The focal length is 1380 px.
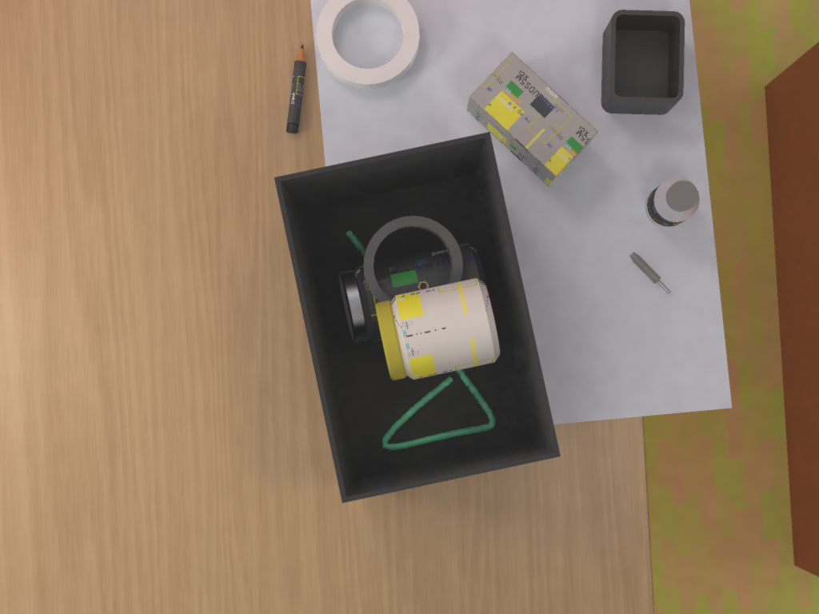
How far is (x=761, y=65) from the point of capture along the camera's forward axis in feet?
7.286

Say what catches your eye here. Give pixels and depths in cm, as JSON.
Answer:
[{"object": "bottle", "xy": [672, 202], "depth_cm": 137.4}, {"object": "marker", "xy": [297, 93], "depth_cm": 146.2}]

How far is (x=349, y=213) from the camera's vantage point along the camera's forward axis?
4.806 ft

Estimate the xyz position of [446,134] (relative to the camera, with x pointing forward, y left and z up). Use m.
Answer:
(1.472, -0.040, 0.184)

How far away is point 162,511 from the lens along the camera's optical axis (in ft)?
4.763

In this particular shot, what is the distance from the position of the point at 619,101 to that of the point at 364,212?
290 mm

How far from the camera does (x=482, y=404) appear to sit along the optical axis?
144.7 centimetres

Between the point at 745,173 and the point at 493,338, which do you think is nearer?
the point at 493,338

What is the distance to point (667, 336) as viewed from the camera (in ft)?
4.791

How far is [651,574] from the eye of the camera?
144.8 cm

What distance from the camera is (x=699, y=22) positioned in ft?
7.299

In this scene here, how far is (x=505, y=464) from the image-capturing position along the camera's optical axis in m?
1.234

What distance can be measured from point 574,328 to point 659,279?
0.103 meters

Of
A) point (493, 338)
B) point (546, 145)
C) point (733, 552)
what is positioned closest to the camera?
point (493, 338)

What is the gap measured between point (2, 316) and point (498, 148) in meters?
0.557

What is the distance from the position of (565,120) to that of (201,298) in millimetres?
424

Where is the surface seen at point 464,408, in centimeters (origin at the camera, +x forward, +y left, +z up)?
(145.4, -5.8, -10.8)

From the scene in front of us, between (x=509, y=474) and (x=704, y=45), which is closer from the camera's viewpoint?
(x=509, y=474)
